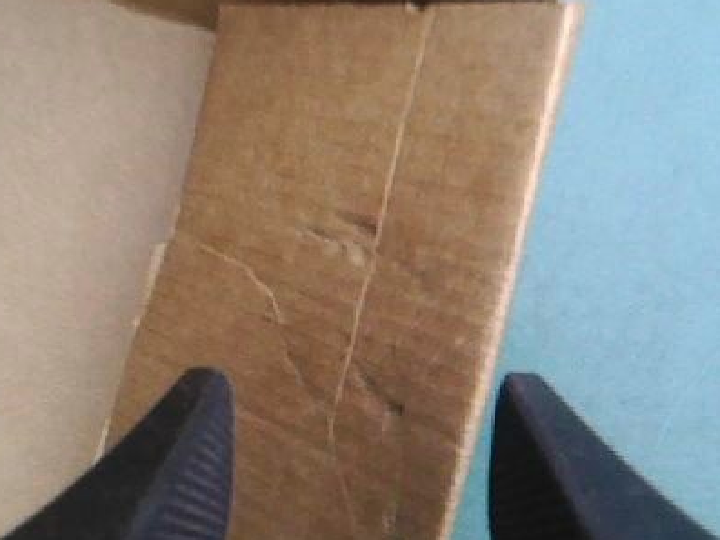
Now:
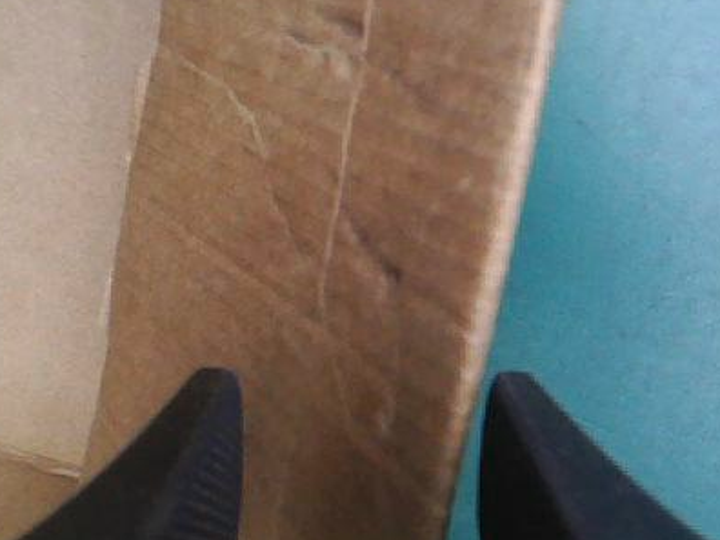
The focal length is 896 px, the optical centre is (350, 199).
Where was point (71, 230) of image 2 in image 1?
[40, 389]
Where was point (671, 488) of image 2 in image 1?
out of view
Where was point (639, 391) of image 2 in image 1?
out of view
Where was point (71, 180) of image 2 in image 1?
[47, 344]
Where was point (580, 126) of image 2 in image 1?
hidden
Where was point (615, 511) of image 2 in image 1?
on the gripper
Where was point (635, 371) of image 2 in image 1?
hidden
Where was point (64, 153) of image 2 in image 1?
[43, 319]
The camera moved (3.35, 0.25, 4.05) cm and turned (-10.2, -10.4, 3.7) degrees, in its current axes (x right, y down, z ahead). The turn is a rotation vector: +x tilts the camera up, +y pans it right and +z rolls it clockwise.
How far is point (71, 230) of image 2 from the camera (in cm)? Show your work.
Same point in image 1: (40, 389)
Lens distortion: small
Without the rotation = (40, 389) rotated by (10.2, 10.4, -3.7) degrees = (225, 235)
Parallax in x = 225 − 71 = 154 px
Pixels from centre = 225 − 350 = -125 px
Depth = (focal length × move right − pixels from centre × move ahead) / parallax = (896 × 3.35 − (-125) × 4.05) / 154 = (3001.6 − (-506.25)) / 154 = 3507.85 / 154 = 22.8 cm
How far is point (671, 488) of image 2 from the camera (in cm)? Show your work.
Same point in image 1: out of view, so can't triangulate
Depth ≈ 21.0 cm
